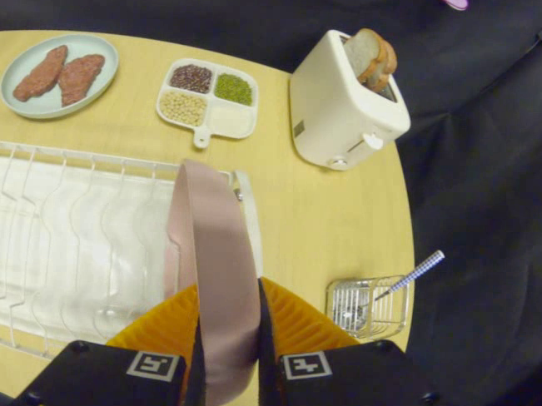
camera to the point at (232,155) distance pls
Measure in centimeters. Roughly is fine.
around 41 centimeters
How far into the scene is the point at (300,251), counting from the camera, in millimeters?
around 402 millimeters
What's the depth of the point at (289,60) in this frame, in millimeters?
around 568 millimeters
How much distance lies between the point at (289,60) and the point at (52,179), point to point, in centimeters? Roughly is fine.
around 59 centimeters
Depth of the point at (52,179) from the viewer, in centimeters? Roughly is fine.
around 26 centimeters
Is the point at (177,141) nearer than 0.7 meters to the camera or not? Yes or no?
yes
